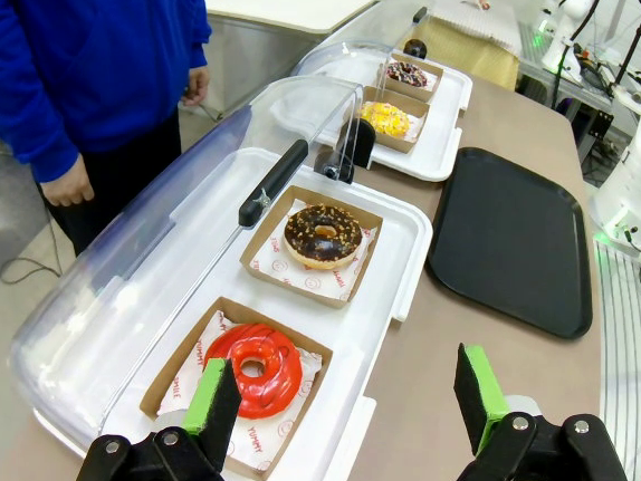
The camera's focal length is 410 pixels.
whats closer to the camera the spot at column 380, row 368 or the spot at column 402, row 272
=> spot at column 380, row 368
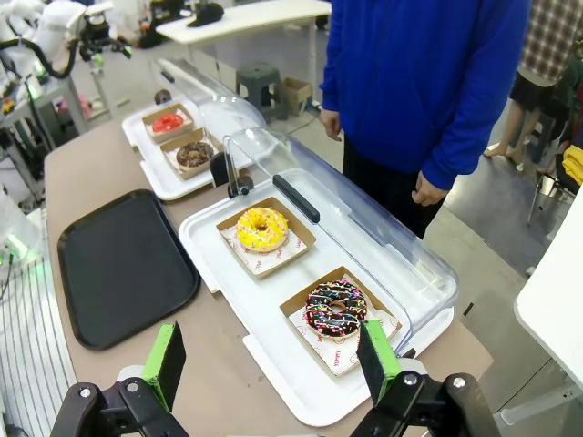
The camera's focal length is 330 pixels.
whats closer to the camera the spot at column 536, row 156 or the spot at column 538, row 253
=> spot at column 538, row 253
